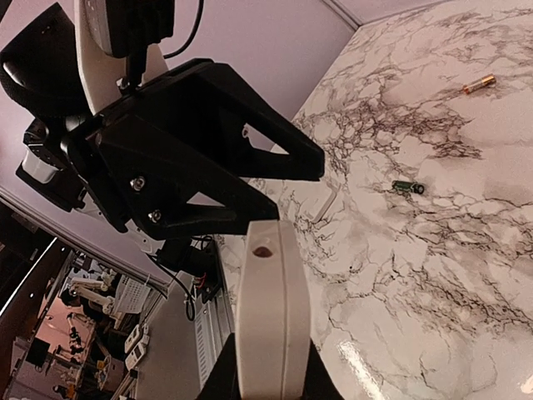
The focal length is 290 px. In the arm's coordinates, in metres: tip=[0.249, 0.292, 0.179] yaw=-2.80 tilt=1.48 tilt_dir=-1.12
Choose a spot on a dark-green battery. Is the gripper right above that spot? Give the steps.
Dark-green battery: pixel (408, 187)
Spot straight below the gripper: (440, 382)
Offset right in the picture ≈ 0.055 m (measured in the arm's xy plane; from this camera angle, the point appears left of the landing spot)
Offset up in the picture ≈ 0.192 m
Picture right, in the arm's axes = (cos(yaw), sin(yaw)) = (cos(-2.80), sin(-2.80)) = (-0.942, -0.335)
Picture up, in the arm's axes = (-sin(yaw), cos(yaw)) = (0.335, -0.942)
Move = offset right × picture right + offset up × picture up = 0.055 × (-0.942, -0.335) + 0.192 × (0.335, -0.942) = (0.013, -0.199) m
Target = tip + move = (0.249, 0.292) + (0.013, -0.199) = (0.262, 0.093) m
Distance to move = √(0.013² + (-0.199)²) = 0.199 m
Lined up (within 0.02 m)? 0.199 ≥ 0.02, so no
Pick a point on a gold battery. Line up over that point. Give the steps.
Gold battery: pixel (479, 83)
Spot straight below the gripper: (440, 382)
Offset right in the picture ≈ 0.209 m
Offset up in the picture ≈ 0.231 m
Picture right, in the arm's axes = (cos(yaw), sin(yaw)) = (cos(-2.80), sin(-2.80)) = (-0.942, -0.335)
Picture up, in the arm's axes = (-sin(yaw), cos(yaw)) = (0.335, -0.942)
Move = offset right × picture right + offset up × picture up = 0.209 × (-0.942, -0.335) + 0.231 × (0.335, -0.942) = (-0.119, -0.288) m
Target = tip + move = (0.249, 0.292) + (-0.119, -0.288) = (0.130, 0.004) m
Distance to move = √((-0.119)² + (-0.288)²) = 0.312 m
Lined up to begin with (within 0.02 m)? 0.312 ≥ 0.02, so no
